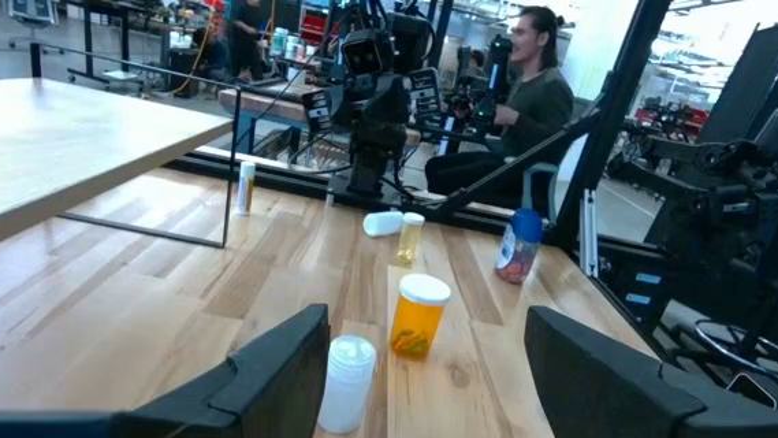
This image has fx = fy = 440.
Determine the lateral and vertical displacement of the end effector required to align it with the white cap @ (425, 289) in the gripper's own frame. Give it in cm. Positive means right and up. (1.4, -10.8)
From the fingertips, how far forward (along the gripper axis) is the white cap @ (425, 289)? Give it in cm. 25.5
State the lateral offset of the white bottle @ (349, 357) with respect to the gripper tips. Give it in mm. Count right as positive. -42
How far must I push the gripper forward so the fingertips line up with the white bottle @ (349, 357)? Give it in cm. 15.2
